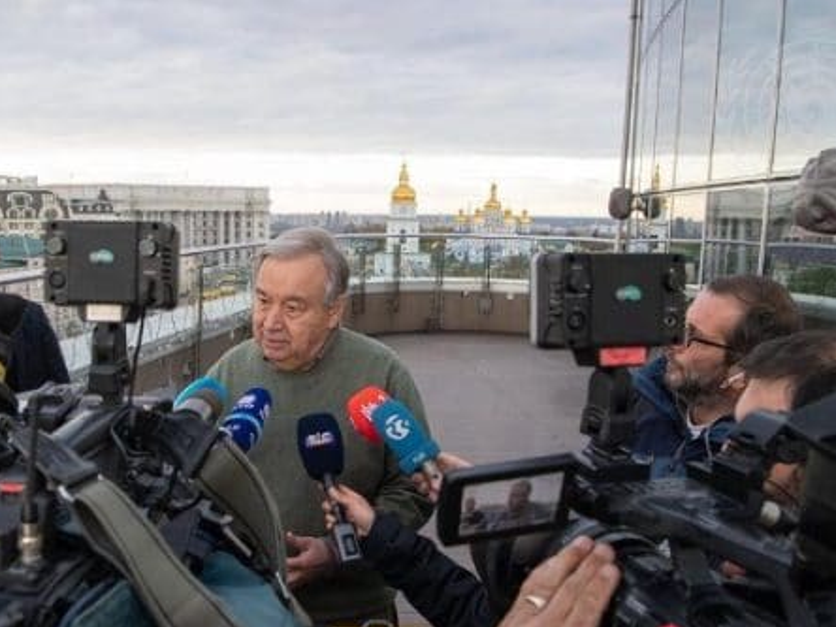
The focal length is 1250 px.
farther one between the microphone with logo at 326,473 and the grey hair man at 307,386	grey hair man
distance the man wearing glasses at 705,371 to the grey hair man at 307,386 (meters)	0.86
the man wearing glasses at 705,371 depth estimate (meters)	2.57
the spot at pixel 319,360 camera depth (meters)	2.33
